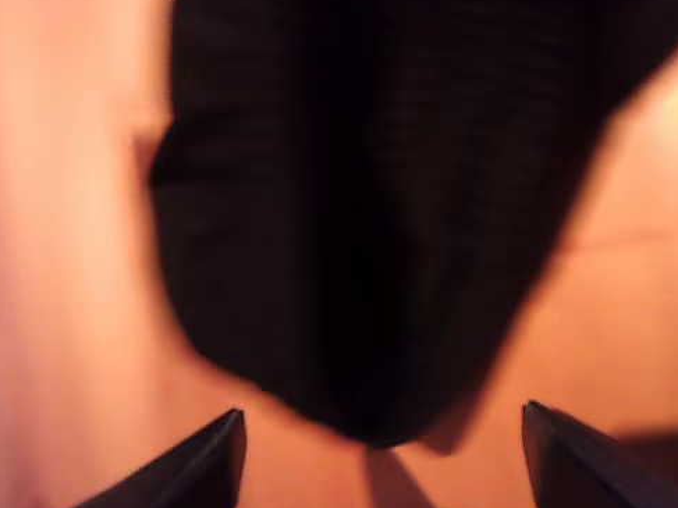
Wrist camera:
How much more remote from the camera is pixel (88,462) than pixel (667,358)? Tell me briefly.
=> I'd say 151 mm.
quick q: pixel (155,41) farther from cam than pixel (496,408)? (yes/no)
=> Yes
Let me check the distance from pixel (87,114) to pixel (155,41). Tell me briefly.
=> Just about 50 mm.
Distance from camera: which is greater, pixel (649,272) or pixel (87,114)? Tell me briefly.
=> It would be pixel (87,114).
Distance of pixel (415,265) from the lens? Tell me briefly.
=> About 152 mm.
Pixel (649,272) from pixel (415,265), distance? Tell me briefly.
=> 52 mm
